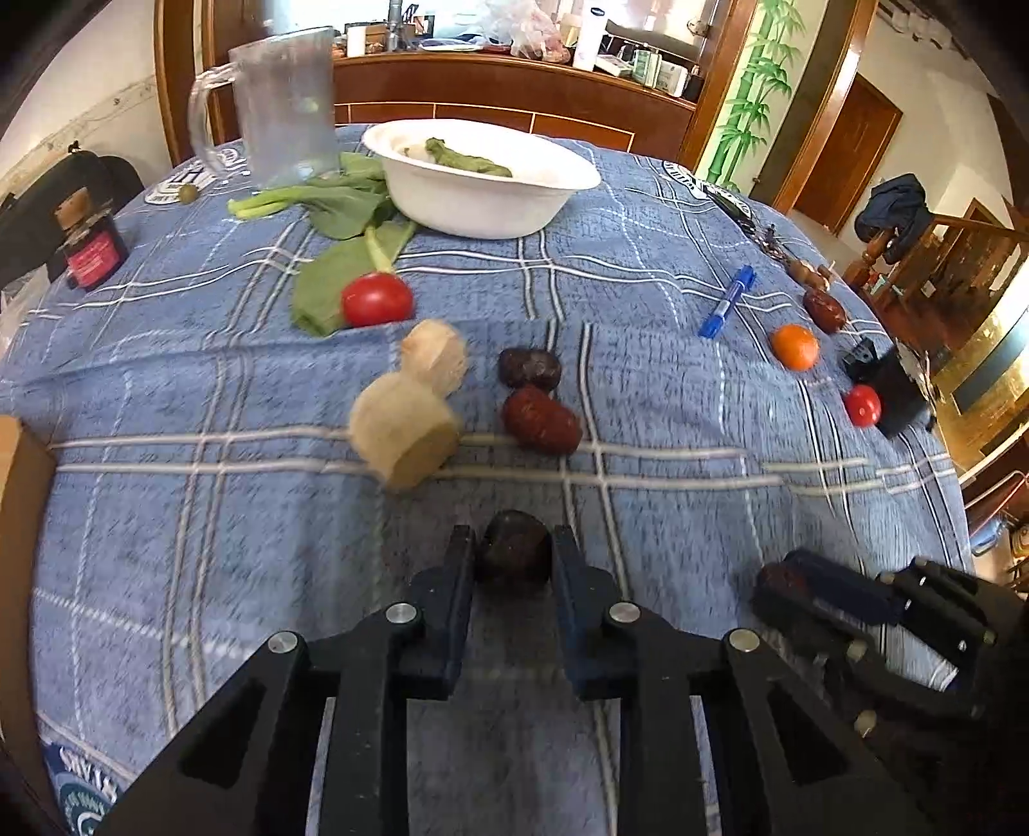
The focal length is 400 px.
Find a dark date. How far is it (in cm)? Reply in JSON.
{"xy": [516, 547], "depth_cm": 11.4}
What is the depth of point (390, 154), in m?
0.160
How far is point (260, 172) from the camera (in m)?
0.212
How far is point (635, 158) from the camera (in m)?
0.361
